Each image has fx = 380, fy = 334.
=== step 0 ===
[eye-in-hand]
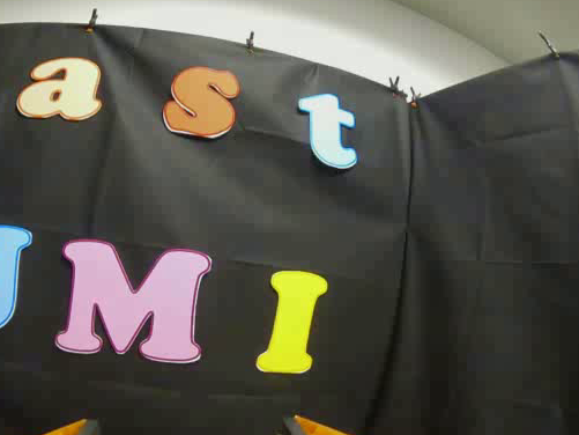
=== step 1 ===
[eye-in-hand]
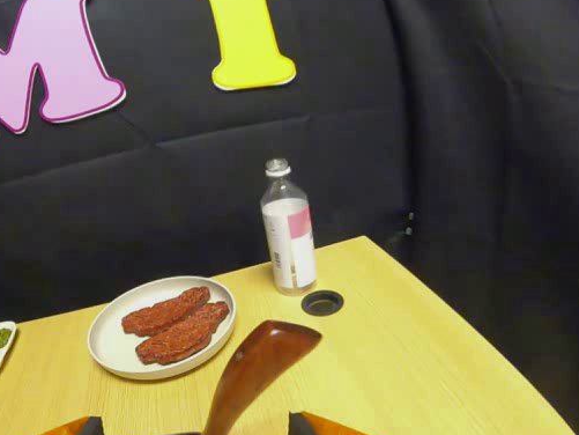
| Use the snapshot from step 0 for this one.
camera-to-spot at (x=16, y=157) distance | 74.3 cm |
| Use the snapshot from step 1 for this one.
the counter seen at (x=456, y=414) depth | 26.0 cm |
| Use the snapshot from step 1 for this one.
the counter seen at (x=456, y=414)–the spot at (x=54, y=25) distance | 79.2 cm |
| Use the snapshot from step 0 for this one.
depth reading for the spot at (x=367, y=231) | 111.4 cm |
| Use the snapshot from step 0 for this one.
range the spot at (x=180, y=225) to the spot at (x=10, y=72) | 72.8 cm |
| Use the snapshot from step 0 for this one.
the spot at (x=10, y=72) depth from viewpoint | 75.9 cm |
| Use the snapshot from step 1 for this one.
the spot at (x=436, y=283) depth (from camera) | 79.4 cm |
